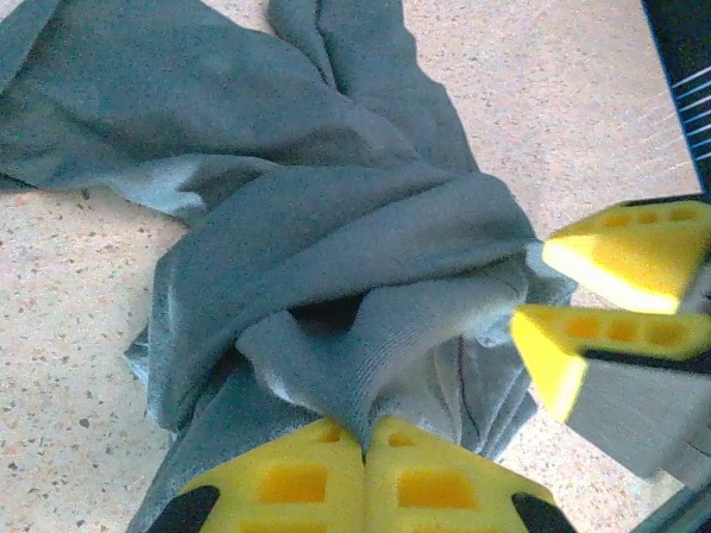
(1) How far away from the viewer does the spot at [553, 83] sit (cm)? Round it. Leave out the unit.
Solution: 47
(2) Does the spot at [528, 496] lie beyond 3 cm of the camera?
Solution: Yes.
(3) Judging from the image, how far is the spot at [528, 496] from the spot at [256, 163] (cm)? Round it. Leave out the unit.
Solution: 18
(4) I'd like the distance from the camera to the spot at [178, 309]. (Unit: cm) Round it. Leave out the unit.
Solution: 17
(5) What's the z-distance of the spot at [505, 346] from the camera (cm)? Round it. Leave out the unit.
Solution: 25
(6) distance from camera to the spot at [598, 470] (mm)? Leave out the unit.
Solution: 367
